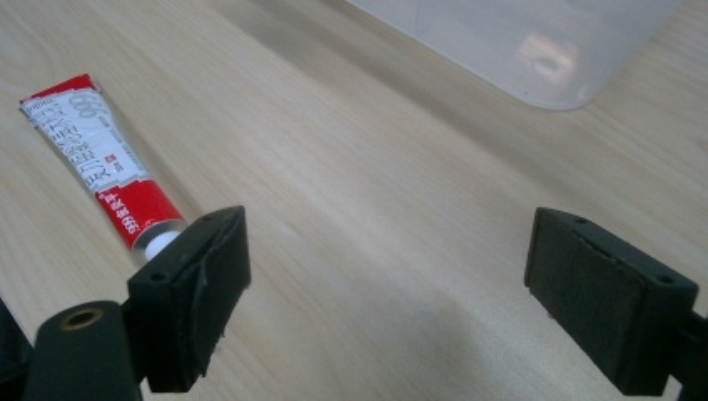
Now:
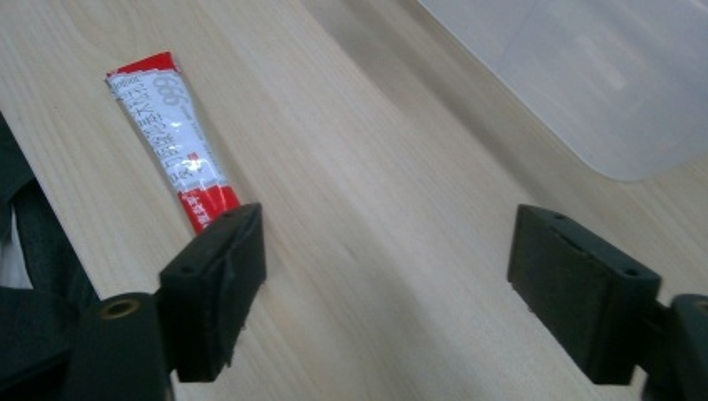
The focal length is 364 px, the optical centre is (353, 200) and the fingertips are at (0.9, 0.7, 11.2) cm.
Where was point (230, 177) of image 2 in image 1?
[154, 173]
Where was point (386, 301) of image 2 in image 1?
[340, 271]
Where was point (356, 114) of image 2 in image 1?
[283, 98]
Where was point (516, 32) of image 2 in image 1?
out of view
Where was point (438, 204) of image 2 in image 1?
[379, 165]
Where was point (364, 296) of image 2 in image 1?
[315, 270]
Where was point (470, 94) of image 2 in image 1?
[395, 61]
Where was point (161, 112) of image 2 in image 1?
[76, 125]
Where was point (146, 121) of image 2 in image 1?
[60, 134]
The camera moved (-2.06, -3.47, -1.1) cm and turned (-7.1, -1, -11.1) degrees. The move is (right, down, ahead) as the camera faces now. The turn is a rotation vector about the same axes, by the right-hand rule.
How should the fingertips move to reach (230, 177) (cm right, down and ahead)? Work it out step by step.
In image 1: (154, 173)
Lens distortion: small
Without the rotation = (154, 173) rotated by (7.1, 1, 11.1) degrees = (171, 90)
Parallax in y = 90 − 177 = -87 px
Pixels from centre = 90 − 200 = -110 px
Depth = (focal length × move down − pixels from centre × move ahead) ÷ parallax = (364 × (-3.47) − (-110) × (-1.1)) ÷ (-87) = (-1263.08 − 121) ÷ (-87) = -1384.08 ÷ (-87) = 15.9 cm
Right of the camera = (x − centre x) × depth ÷ focal length = (230 − 353) × 15.9 ÷ 364 = -5.4 cm
Down from the camera = (y − centre y) × depth ÷ focal length = (177 − 200) × 15.9 ÷ 364 = -1.0 cm
From the fingertips = (right, down, depth) − fingertips = (-5.4, -1.0, 15.9) − (0.9, 0.7, 11.2) = (-6.3, -1.7, 4.7) cm
Between the fingers? no
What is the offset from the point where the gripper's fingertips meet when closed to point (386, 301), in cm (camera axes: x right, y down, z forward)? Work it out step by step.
In image 1: (340, 271)
Lens distortion: small
Without the rotation = (340, 271) rotated by (7.1, 1, 11.1) degrees = (338, 222)
Parallax in y = 222 − 301 = -79 px
Pixels from centre = 222 − 200 = 22 px
Depth = (focal length × move down − pixels from centre × move ahead) ÷ parallax = (364 × (-3.47) − 22 × (-1.1)) ÷ (-79) = (-1263.08 − (-24.2)) ÷ (-79) = -1238.88 ÷ (-79) = 15.7 cm
Right of the camera = (x − centre x) × depth ÷ focal length = (386 − 353) × 15.7 ÷ 364 = 1.4 cm
Down from the camera = (y − centre y) × depth ÷ focal length = (301 − 200) × 15.7 ÷ 364 = 4.4 cm
From the fingertips = (right, down, depth) − fingertips = (1.4, 4.4, 15.7) − (0.9, 0.7, 11.2) = (0.5, 3.7, 4.5) cm
Between the fingers? no
